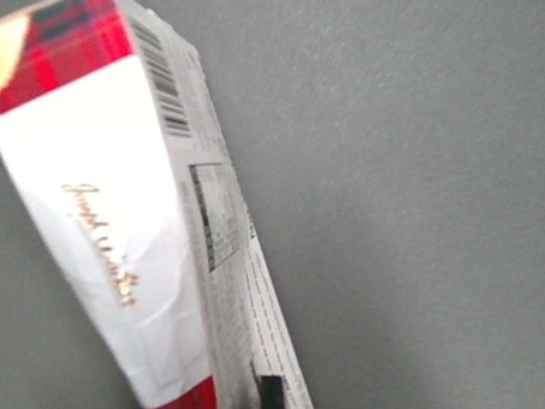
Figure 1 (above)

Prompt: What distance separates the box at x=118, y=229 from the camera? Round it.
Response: Its depth is about 11 cm.

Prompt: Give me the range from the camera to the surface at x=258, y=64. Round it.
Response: It's about 19 cm away.

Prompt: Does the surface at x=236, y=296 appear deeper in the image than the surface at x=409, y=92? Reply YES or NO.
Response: NO

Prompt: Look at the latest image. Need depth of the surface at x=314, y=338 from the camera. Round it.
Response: The depth is 20 cm.

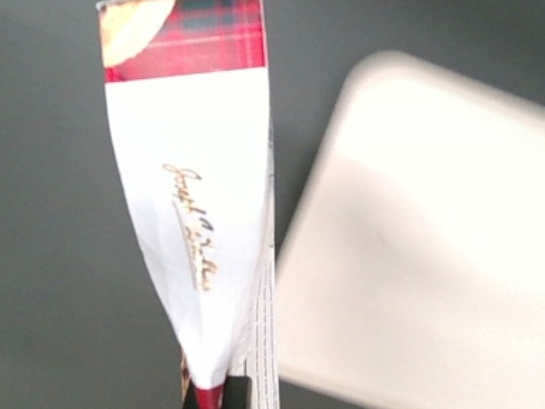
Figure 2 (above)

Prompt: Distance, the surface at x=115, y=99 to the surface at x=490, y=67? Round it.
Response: About 35 cm apart.

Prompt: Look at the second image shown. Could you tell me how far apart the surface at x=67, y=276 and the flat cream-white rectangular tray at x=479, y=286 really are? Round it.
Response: ~33 cm

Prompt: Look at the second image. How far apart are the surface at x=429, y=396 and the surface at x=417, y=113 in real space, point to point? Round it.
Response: That's roughly 24 cm.

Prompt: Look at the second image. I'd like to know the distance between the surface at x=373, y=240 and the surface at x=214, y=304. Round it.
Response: 32 cm or so.

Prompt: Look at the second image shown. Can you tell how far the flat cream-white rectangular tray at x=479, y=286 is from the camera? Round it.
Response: Close to 45 cm.

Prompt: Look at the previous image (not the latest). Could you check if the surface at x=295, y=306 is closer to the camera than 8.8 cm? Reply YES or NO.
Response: NO

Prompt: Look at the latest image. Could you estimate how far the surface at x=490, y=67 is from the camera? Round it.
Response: 40 cm from the camera.

